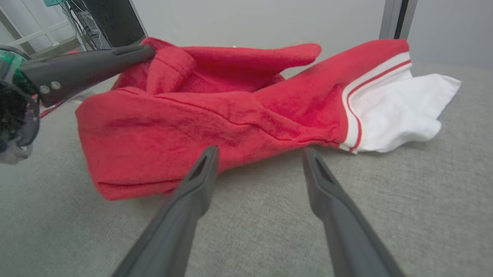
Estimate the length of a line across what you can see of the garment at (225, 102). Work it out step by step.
Real size: about 29.2 cm
Opposite edges: (78, 129), (409, 69)
Size in pixels = sqrt((409 - 78)^2 + (129 - 69)^2) = 336 px
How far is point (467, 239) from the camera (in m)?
0.113
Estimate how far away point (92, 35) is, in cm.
148.7
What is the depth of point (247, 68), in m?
0.185
